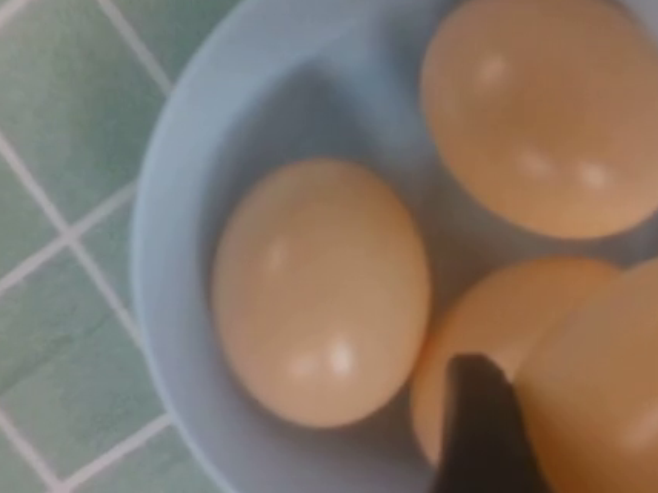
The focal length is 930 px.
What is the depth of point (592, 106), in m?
0.170
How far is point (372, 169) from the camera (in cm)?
21.1
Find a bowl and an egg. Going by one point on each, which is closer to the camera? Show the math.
Bowl: at (306, 74), depth ~ 20.5 cm
Egg: at (557, 108), depth ~ 16.9 cm
Depths: 16.9 < 20.5
Closer: egg
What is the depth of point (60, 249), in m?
0.227
